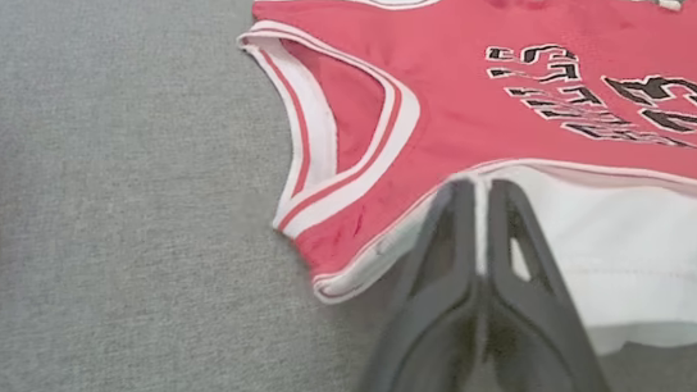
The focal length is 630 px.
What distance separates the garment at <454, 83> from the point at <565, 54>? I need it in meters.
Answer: That's roughly 0.100 m.
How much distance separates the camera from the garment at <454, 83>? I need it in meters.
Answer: Roughly 0.351 m.
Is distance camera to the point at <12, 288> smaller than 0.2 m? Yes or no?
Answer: no
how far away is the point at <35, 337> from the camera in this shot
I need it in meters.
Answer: The camera is 0.237 m from the point at <35, 337>.
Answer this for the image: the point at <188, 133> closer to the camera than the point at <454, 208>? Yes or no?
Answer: no
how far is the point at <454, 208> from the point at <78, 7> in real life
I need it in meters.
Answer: roughly 0.381 m
